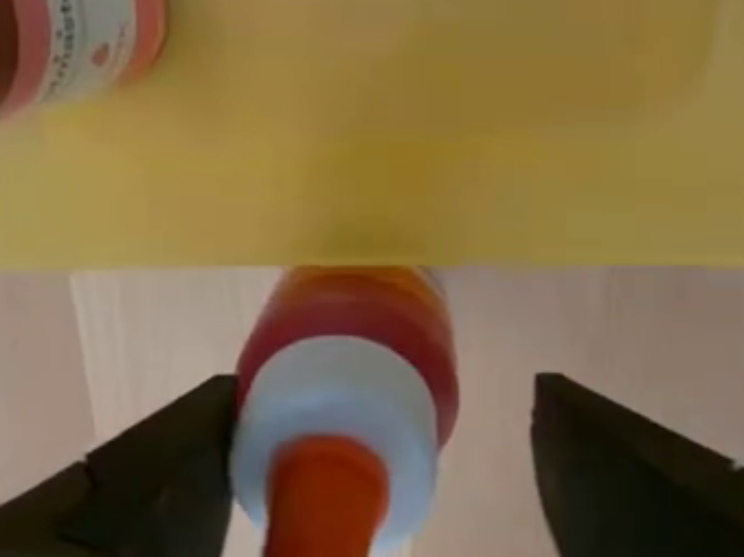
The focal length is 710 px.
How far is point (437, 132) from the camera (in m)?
0.17
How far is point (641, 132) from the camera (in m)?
0.16
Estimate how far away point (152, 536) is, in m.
0.07
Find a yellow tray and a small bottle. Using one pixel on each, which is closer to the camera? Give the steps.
Yellow tray: pixel (508, 69), depth ≈ 16.1 cm
Small bottle: pixel (347, 365), depth ≈ 9.3 cm
Comparison: 9.3 < 16.1
Closer to the camera: small bottle
